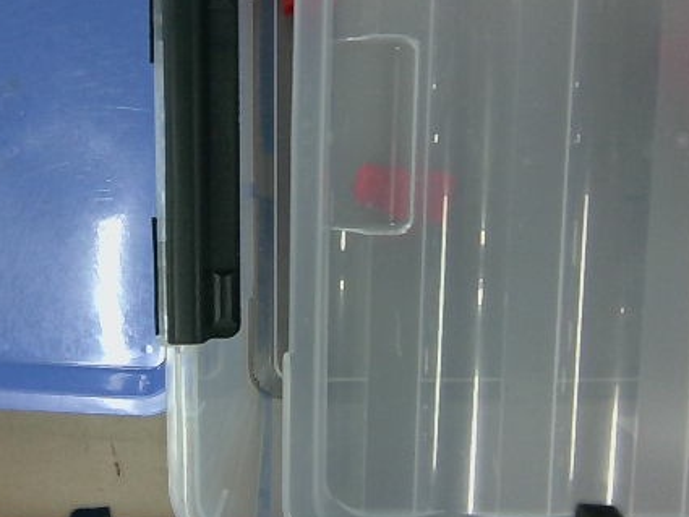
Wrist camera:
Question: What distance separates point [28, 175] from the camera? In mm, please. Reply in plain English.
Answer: Measured from the camera, point [28, 175] is 481 millimetres away.

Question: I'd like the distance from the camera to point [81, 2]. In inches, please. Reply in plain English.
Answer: Seen from the camera, point [81, 2] lies at a depth of 18.5 inches.

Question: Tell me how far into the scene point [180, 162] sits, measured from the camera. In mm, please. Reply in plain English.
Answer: From the lens, point [180, 162] is about 319 millimetres away.

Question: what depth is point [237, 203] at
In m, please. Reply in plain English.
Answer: Along the camera's viewing axis, point [237, 203] is 0.331 metres out.

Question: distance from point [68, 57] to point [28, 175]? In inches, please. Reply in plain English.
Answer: The direct distance between point [68, 57] and point [28, 175] works out to 3.2 inches.

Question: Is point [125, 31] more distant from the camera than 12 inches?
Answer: yes

